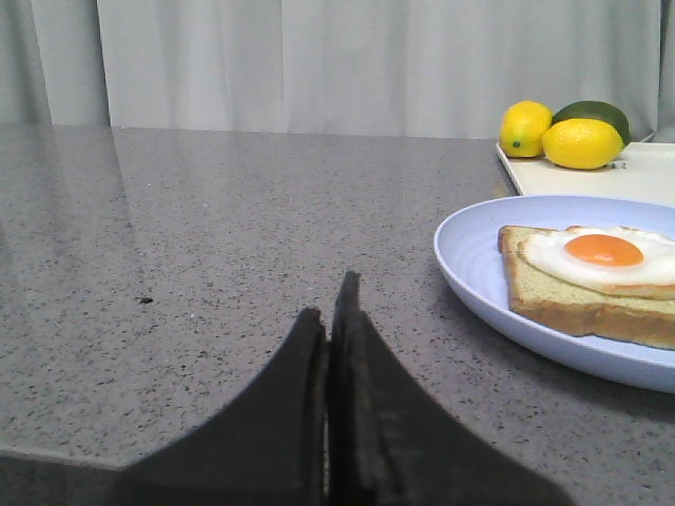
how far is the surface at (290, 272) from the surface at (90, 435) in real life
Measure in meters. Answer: Approximately 0.168 meters.
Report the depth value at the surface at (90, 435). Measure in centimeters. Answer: Approximately 21.8 centimeters.
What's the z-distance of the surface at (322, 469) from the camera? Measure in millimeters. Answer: Approximately 81 millimeters.
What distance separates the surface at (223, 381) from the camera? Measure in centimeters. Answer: Approximately 25.1 centimeters.
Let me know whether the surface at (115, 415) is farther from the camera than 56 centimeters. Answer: No.
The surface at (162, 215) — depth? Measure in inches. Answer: Approximately 18.3 inches.
